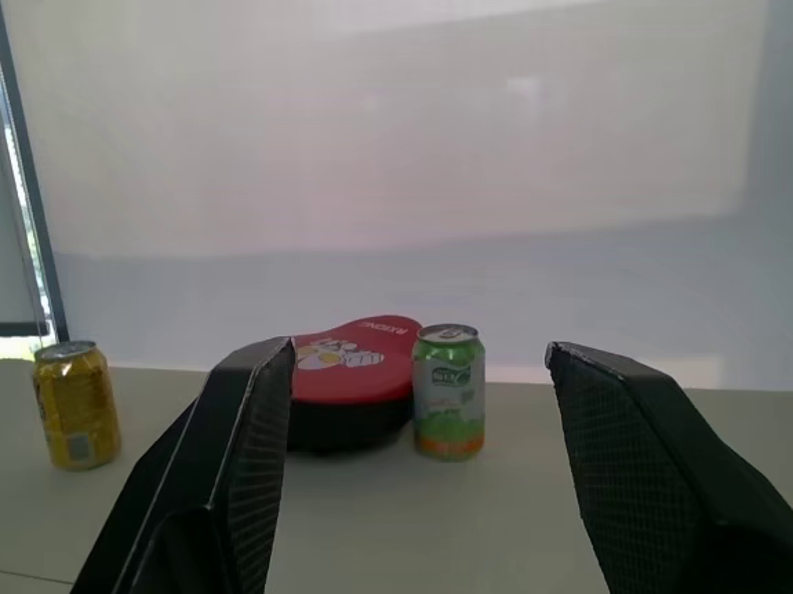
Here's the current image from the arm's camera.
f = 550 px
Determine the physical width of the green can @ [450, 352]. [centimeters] About 6.1 centimeters
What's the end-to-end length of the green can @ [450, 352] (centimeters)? About 11.9 centimeters
